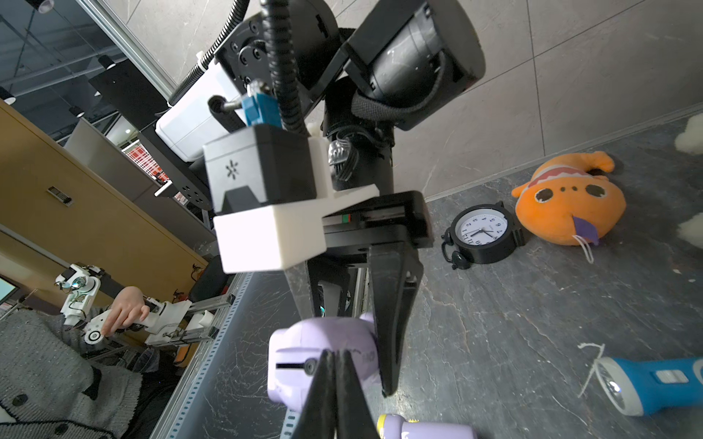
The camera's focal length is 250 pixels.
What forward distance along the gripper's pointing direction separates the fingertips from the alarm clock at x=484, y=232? Estimated 32.7cm.
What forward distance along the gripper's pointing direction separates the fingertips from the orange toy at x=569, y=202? Estimated 25.3cm.
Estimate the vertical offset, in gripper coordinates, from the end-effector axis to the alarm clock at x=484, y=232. The gripper should go 12.9cm down.
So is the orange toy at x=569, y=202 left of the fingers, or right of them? From what I can see, right.
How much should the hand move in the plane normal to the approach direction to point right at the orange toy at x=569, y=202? Go 31.6cm right and 4.3cm down.
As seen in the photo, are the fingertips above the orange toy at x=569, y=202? No.
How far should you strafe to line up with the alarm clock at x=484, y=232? Just about 26.0cm right.
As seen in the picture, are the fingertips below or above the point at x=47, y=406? The fingertips appear above the point at x=47, y=406 in the picture.
